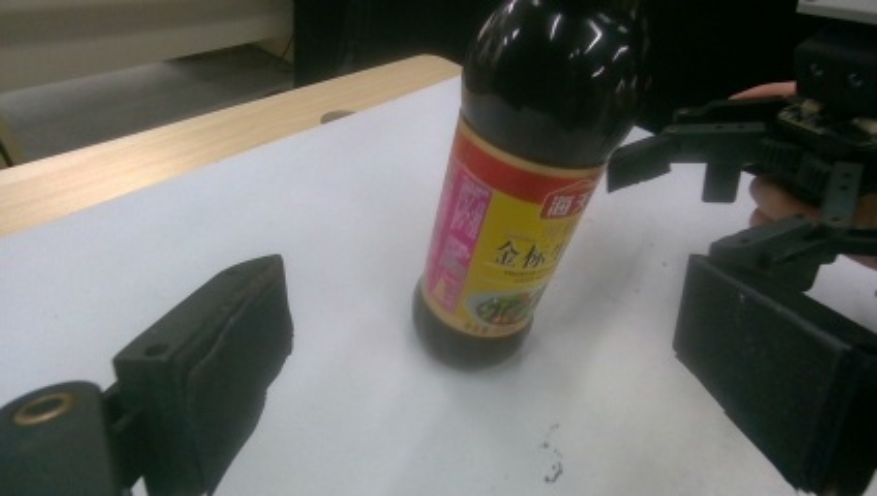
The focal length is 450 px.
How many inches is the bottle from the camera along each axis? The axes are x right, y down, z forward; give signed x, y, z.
(1.3, -2.1, 5.3)
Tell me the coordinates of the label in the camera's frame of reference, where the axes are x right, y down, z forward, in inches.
(1.1, -0.6, 6.4)
